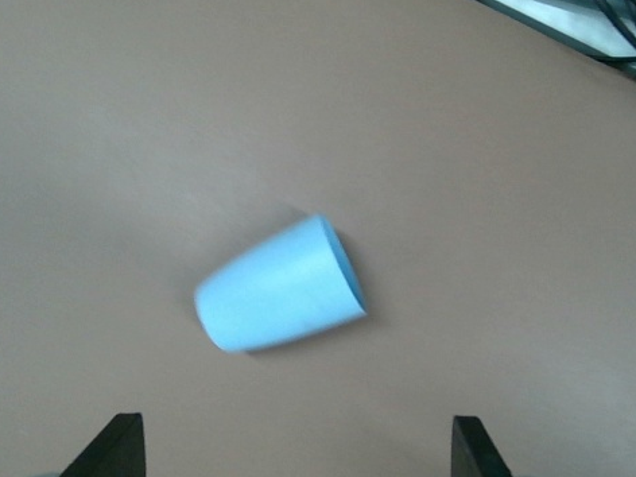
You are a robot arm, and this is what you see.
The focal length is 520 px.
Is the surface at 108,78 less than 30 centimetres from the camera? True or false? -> False.
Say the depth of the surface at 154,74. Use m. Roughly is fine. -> I'd estimate 0.45 metres.
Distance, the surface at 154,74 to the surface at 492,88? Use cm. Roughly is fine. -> Roughly 28 centimetres.
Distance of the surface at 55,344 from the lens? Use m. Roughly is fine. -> Close to 0.42 metres.
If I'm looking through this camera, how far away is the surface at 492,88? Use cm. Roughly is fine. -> Around 43 centimetres.
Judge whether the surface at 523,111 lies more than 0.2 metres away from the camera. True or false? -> True.
